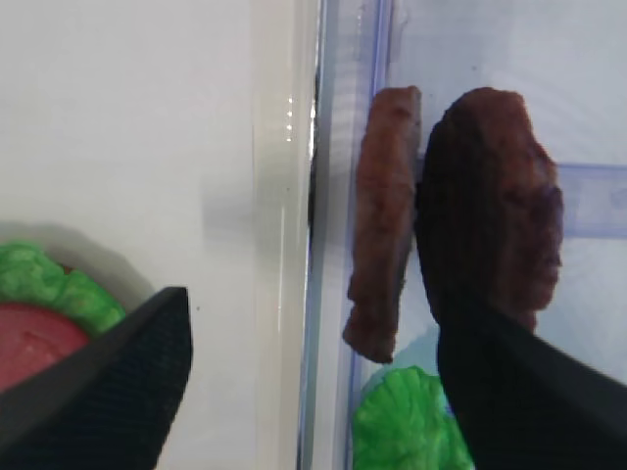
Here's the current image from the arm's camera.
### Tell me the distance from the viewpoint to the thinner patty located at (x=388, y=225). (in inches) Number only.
4.9

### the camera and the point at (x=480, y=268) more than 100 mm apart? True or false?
true

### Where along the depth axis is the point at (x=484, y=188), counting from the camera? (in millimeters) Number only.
136

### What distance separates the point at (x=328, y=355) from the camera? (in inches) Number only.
9.3

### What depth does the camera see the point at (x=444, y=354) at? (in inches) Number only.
4.6

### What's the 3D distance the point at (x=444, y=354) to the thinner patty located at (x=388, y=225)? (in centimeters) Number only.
3.5

